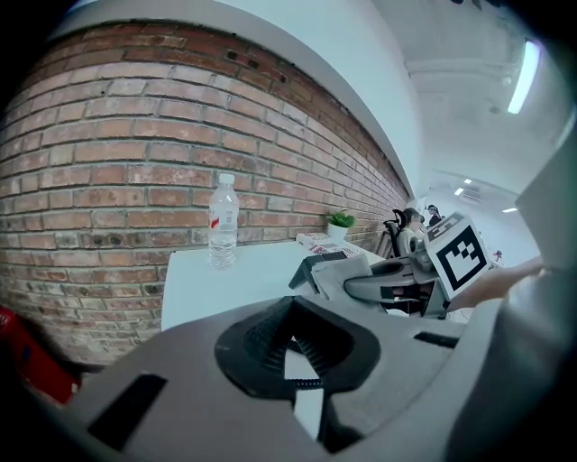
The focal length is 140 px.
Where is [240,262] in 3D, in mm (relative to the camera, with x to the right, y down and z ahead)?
(-142, 92, 373)

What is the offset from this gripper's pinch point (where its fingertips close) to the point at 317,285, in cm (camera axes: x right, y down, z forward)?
(3.9, 4.0, 10.8)

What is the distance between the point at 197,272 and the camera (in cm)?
28.4

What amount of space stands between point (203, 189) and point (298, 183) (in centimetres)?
35.0

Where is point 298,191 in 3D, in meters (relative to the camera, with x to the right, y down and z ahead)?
(0.037, -0.158, 0.546)

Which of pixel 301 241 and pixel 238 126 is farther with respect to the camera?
pixel 301 241

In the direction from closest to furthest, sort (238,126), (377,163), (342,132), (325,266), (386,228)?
(325,266), (238,126), (342,132), (377,163), (386,228)

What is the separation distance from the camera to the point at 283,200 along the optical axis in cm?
51.8

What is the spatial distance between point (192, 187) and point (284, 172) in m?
0.310

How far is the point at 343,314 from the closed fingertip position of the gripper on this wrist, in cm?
4.7

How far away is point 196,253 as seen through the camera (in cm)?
35.9

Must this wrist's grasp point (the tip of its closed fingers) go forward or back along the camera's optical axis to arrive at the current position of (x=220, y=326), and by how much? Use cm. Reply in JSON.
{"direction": "back", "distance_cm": 5.3}

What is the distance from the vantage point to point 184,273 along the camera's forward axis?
0.864ft

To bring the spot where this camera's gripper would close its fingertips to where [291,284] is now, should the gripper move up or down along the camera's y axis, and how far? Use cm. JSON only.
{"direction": "down", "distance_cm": 7.1}

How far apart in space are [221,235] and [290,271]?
212mm

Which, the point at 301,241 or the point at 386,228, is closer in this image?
the point at 301,241

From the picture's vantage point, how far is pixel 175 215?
12.31 inches

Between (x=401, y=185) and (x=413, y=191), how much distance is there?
0.342 m

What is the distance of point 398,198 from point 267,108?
211.9cm

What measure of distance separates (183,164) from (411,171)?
75.30 inches

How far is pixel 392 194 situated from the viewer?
1374 millimetres

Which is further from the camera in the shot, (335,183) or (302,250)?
(335,183)

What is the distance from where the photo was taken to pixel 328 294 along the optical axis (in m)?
0.210

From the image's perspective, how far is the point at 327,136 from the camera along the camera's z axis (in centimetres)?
54.3

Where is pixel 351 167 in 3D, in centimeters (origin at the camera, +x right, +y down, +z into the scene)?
(35.8, -36.7, 71.5)

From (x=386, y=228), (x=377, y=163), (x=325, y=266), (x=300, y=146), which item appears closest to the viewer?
(x=325, y=266)

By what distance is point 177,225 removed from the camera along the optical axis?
0.323 metres
